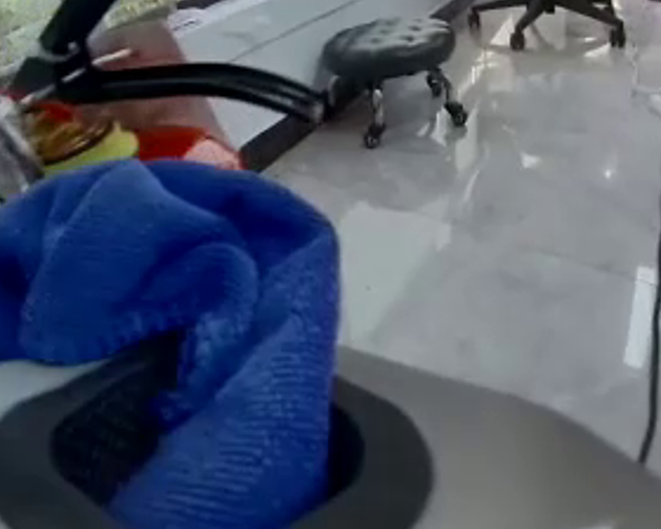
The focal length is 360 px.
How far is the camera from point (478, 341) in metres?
0.512

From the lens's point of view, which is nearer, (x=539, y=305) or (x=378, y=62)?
(x=539, y=305)

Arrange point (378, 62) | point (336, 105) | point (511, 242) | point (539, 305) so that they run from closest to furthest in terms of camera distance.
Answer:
point (539, 305) → point (511, 242) → point (378, 62) → point (336, 105)

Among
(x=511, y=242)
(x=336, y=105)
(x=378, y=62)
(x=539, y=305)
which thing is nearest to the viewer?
(x=539, y=305)

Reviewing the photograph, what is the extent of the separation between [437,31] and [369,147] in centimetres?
32.7

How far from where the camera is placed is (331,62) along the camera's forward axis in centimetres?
81.2

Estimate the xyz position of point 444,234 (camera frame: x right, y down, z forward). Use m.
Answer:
(0.200, -0.046, 0.649)

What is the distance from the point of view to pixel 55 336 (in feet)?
0.240

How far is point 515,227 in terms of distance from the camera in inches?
24.81

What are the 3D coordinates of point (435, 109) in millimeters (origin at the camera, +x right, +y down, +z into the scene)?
(307, -405, 949)

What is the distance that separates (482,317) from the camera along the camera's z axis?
1.751 feet

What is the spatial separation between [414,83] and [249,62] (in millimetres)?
614

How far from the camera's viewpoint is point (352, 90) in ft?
3.344

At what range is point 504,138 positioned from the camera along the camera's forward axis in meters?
0.809

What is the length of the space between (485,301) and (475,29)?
141.1 cm

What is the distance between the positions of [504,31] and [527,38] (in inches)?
5.63

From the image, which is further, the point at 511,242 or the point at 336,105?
the point at 336,105

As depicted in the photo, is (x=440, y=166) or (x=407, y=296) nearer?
(x=407, y=296)

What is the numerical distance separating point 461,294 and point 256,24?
669 millimetres

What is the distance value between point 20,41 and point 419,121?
0.928 m

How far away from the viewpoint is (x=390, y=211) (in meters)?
0.708

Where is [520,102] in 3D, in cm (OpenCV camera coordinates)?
(53.7, -39.7, 90.5)

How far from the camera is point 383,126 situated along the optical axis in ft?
2.749
